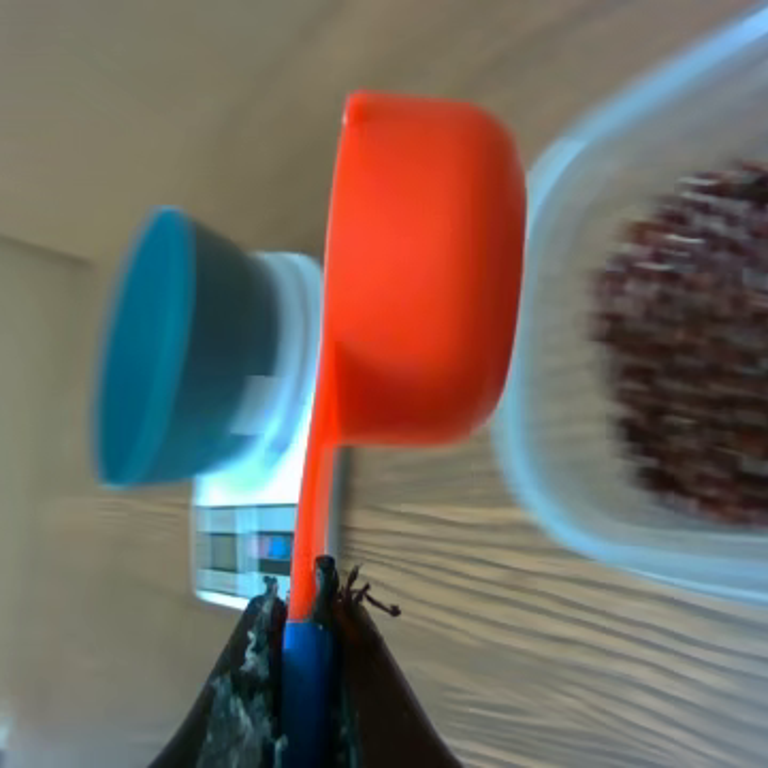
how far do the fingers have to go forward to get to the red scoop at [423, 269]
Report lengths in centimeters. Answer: ~2.5 cm.
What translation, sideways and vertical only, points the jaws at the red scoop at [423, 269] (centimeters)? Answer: 1.4 cm to the right / 4.4 cm up.
